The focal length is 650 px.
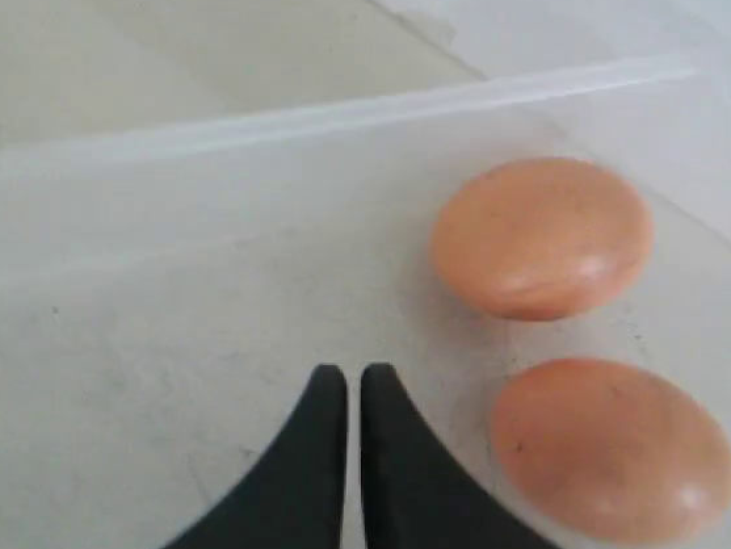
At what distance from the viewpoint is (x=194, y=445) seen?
17.5 cm

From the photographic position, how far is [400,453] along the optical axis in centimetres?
8.7

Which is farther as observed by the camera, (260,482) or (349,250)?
(349,250)

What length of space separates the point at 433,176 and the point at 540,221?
0.056m

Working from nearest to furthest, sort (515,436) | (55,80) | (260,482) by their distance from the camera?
(260,482), (515,436), (55,80)

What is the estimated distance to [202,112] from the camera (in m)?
0.199

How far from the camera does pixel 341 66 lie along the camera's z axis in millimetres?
213

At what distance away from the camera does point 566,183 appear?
168 millimetres

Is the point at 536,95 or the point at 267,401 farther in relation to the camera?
the point at 536,95

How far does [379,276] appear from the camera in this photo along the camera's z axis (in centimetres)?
19.6

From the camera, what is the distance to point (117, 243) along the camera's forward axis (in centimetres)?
18.4

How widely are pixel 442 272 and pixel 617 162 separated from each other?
0.310 ft

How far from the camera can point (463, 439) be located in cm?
18.8

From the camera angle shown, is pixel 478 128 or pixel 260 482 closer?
pixel 260 482

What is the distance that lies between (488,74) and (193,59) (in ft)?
0.326

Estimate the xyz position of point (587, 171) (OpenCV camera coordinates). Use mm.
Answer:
(60, -28, 173)

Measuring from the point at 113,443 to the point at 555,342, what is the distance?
0.424 feet

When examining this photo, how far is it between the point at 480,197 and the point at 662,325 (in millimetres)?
84

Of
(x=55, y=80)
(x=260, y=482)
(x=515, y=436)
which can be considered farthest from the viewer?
(x=55, y=80)

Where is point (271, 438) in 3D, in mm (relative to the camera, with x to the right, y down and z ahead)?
(-26, 44, 179)

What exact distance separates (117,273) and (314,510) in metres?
0.128

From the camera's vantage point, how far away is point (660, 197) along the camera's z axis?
0.730 feet

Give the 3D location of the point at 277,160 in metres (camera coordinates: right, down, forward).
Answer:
(-0.027, -0.035, 0.200)
